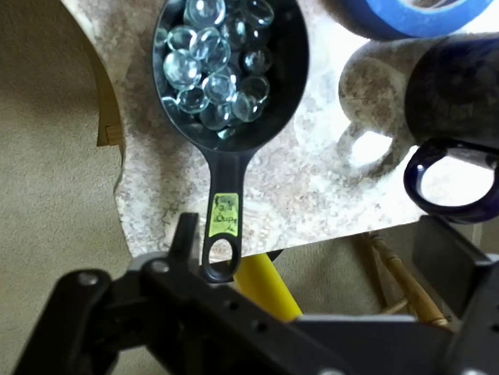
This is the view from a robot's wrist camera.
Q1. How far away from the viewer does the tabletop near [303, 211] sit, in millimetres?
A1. 280 mm

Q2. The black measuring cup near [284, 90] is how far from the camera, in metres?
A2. 0.229 m

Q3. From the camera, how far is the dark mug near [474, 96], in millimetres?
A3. 215 mm

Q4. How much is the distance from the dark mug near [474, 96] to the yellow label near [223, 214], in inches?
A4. 5.9 in

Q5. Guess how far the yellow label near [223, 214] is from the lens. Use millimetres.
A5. 226 mm

